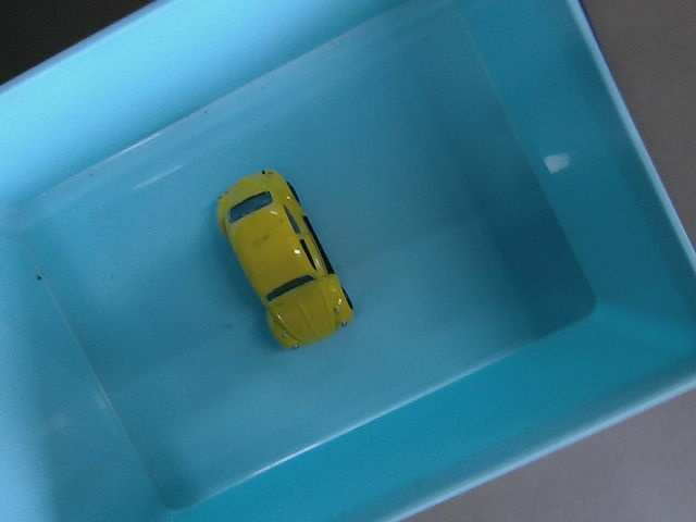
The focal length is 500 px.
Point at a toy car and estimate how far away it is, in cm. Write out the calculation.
Position in the image: (285, 256)
Edges: (242, 178), (322, 339)
Size in pixels = sqrt((322 - 242)**2 + (339 - 178)**2) = 180 px
Real size ~ 10.5 cm
Distance from the camera = focal length * real size / size in pixels = 500 * 10.5 / 180 = 29.2 cm
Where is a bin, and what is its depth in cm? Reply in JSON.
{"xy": [653, 272], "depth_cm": 23.4}
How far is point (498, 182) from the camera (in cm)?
30.4
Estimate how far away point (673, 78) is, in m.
0.298
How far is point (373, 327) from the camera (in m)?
0.313
